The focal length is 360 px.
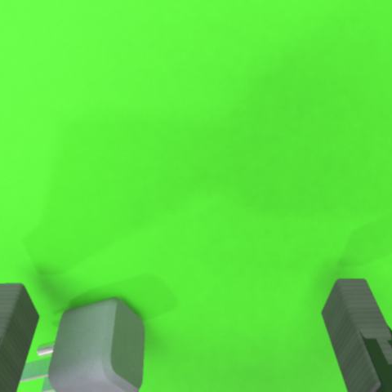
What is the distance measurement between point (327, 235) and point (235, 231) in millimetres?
31

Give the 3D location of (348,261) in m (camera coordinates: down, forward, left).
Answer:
(0.023, 0.131, -0.054)

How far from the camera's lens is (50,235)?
113 mm

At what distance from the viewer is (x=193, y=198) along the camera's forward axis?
0.106 metres

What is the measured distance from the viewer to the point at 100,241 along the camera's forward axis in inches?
4.60

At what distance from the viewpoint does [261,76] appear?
0.082 metres

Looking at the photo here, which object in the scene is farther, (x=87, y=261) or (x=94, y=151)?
(x=87, y=261)

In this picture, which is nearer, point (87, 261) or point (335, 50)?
point (335, 50)

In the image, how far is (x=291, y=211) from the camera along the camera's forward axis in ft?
0.366

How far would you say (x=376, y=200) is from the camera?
0.363 feet

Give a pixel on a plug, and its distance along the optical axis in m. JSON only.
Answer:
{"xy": [93, 350], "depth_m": 0.120}

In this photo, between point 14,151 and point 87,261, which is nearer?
point 14,151

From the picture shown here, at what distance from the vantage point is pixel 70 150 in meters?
0.092

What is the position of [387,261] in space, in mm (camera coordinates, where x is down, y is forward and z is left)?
(23, 132, -68)

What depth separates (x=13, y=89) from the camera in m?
0.080

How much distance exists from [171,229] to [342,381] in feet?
0.525

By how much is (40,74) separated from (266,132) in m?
0.054

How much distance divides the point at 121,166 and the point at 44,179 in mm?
22
